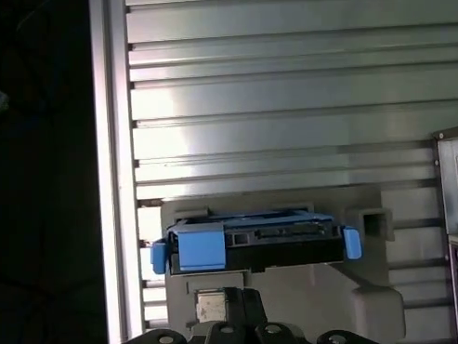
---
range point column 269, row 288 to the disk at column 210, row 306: 6.1cm.
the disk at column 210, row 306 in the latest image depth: 34.1cm.
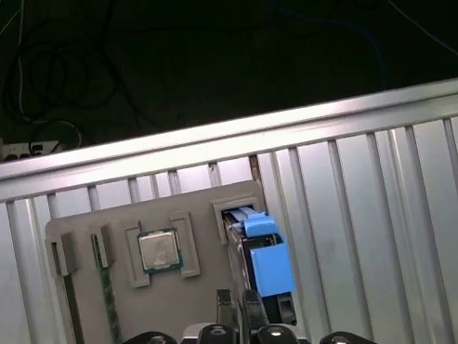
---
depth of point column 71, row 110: 116.1cm.
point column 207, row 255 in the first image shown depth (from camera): 20.6cm.
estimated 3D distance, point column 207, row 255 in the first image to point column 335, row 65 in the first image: 25.9cm.
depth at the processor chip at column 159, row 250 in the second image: 33.3cm.
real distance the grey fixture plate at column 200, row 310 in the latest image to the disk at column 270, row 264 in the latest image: 17.6cm.
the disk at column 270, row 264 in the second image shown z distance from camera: 20.0cm.
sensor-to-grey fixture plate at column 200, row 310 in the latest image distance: 34.8cm.
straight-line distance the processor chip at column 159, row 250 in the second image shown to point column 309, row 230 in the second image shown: 14.6cm.
